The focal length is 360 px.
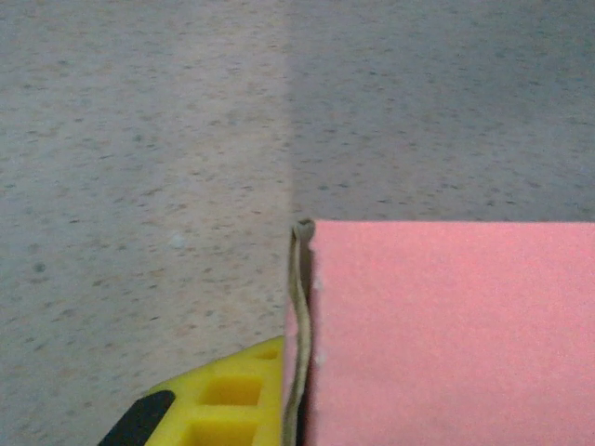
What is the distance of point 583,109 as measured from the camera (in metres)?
0.236

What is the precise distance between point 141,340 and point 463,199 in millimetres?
178

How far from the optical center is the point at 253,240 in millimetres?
182

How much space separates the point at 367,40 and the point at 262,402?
0.848 feet

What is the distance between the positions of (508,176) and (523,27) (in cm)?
14.6

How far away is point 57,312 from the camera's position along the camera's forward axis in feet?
0.530

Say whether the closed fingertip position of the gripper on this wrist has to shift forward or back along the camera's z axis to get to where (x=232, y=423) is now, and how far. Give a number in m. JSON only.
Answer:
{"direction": "back", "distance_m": 0.036}

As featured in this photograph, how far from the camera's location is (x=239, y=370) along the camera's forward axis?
7.1cm

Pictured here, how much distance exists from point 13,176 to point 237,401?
0.640 ft

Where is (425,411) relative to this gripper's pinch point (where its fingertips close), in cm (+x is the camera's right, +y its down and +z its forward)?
(1.2, -1.5, -5.7)

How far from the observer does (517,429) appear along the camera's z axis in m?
0.035

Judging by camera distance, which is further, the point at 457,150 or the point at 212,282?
the point at 457,150

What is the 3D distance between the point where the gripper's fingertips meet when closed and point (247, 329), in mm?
74

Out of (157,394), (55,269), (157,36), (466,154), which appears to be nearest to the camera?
(157,394)

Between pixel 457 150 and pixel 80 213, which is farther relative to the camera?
pixel 457 150

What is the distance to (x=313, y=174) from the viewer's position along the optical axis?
0.662 ft

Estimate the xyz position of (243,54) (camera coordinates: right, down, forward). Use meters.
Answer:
(-0.037, -0.114, 0.244)

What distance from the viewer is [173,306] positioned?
16.5 centimetres

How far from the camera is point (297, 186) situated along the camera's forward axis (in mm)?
198

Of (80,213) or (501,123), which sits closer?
(80,213)

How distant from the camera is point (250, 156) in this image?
0.674 ft

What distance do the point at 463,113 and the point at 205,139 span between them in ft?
0.528

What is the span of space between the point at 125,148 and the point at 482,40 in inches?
10.11

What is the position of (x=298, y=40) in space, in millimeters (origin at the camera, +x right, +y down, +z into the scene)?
(1, -128, 253)

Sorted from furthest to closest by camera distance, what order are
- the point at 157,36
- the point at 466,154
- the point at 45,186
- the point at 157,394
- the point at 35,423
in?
the point at 157,36, the point at 466,154, the point at 45,186, the point at 35,423, the point at 157,394

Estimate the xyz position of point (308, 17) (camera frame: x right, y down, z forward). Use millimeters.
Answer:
(8, -151, 265)

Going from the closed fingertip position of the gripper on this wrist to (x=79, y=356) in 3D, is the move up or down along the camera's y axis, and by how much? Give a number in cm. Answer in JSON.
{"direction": "down", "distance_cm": 2.3}
